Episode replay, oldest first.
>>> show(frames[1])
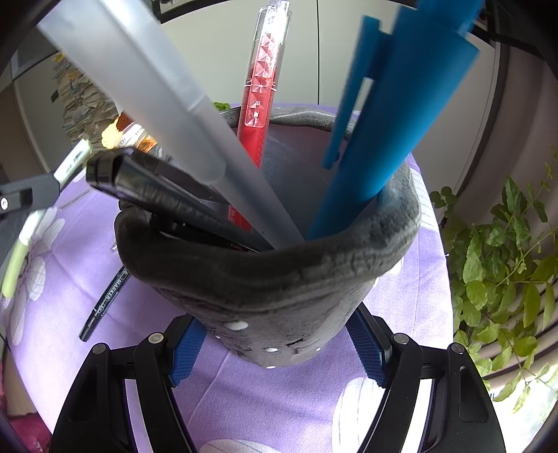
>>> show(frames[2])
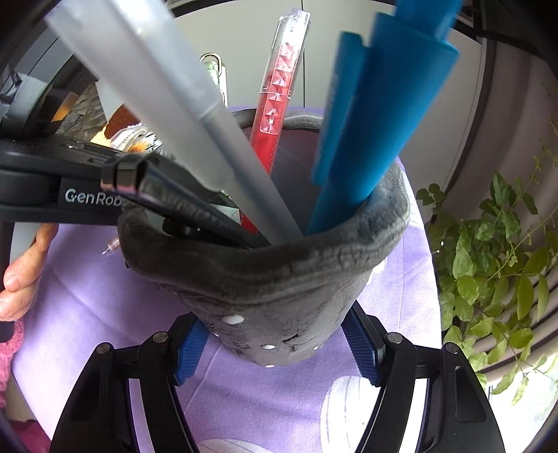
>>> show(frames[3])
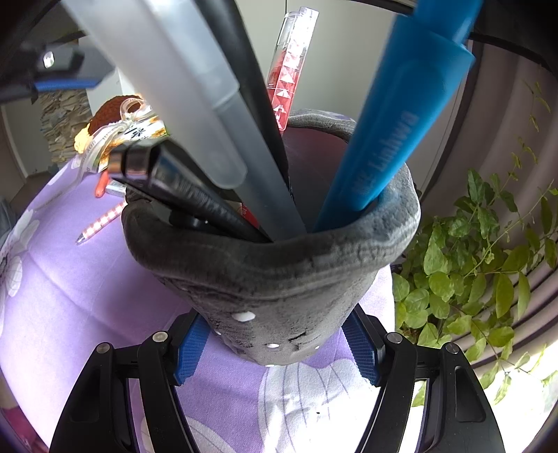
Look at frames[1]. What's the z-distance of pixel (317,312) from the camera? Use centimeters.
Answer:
5.2 centimeters
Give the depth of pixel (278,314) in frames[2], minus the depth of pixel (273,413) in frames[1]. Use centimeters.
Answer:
-3.3 centimeters
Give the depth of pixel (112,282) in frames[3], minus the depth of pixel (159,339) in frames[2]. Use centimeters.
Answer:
5.6 centimeters
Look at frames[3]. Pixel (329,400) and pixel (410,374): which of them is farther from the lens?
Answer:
pixel (329,400)
